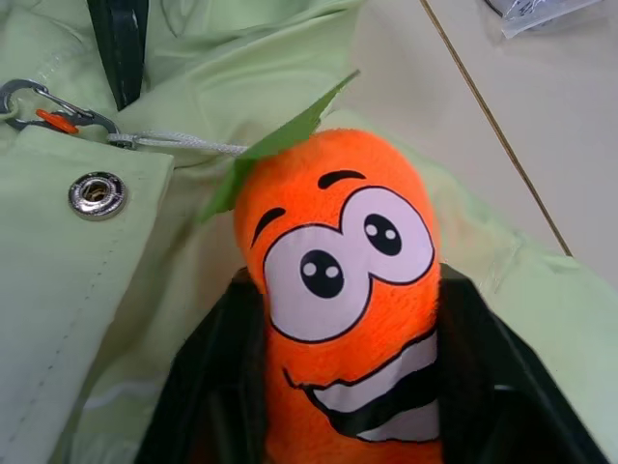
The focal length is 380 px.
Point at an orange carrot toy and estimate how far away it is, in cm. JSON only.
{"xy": [338, 227], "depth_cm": 7.1}
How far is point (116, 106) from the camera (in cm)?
11.6
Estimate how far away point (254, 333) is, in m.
0.07
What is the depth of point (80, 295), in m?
0.08
